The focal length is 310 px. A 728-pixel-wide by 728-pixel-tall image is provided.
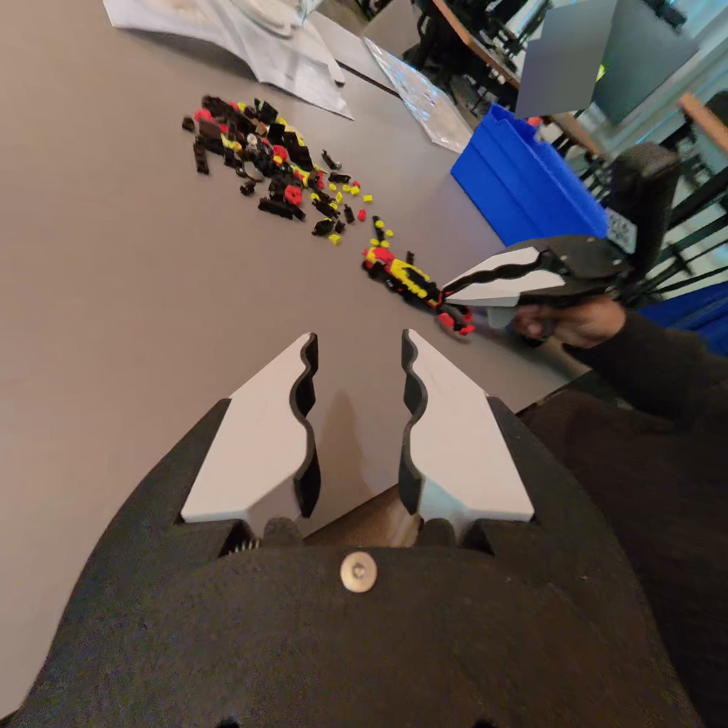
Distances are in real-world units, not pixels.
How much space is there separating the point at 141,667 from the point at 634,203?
1.162ft

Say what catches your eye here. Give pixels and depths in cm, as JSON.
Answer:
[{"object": "open booklet", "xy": [244, 43], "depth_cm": 34.4}, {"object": "blue bin", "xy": [524, 185], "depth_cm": 45.3}]

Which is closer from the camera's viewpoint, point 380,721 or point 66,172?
point 380,721

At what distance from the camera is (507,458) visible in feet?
0.243

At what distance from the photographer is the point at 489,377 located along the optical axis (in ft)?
1.025

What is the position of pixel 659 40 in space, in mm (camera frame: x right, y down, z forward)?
(3848, -4213, 3977)

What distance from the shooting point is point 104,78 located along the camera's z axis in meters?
0.226

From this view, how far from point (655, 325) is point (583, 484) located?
23.3 centimetres

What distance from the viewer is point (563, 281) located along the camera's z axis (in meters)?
0.278

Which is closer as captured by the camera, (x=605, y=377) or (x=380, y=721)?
(x=380, y=721)

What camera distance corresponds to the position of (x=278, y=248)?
0.239 metres

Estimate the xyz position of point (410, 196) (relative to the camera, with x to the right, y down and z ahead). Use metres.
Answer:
(0.062, -0.224, 0.407)

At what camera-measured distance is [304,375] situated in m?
0.102

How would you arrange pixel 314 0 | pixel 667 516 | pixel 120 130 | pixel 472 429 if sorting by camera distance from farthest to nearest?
1. pixel 314 0
2. pixel 120 130
3. pixel 667 516
4. pixel 472 429

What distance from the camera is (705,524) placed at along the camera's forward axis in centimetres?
16.7

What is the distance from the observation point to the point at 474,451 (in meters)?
0.076

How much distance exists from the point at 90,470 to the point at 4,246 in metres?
0.118

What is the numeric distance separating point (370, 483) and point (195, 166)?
265 millimetres
